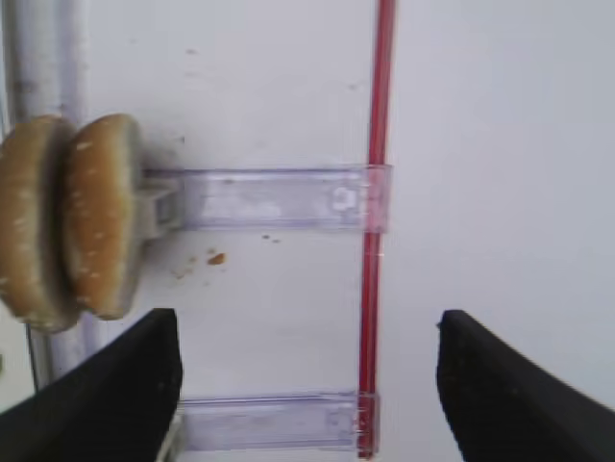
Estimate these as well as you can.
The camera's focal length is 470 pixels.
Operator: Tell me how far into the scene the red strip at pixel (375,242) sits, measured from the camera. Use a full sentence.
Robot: The picture puts the red strip at pixel (375,242) at a depth of 26.8 cm.
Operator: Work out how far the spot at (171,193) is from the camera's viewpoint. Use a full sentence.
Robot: The depth of the spot at (171,193) is 24.2 cm.
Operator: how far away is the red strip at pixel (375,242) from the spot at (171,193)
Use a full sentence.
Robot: The direct distance between the spot at (171,193) and the red strip at pixel (375,242) works out to 11.5 cm.
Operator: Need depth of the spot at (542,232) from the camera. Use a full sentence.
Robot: The camera is separated from the spot at (542,232) by 26.9 cm.
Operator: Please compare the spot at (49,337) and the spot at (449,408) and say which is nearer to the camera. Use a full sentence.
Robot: Comparing the spot at (49,337) with the spot at (449,408), the nearer to the camera is the spot at (449,408).
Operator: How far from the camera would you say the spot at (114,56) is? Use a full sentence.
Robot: The spot at (114,56) sits 24.3 cm from the camera.
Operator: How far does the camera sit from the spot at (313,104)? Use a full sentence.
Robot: Along the camera's viewing axis, the spot at (313,104) is 25.0 cm out.
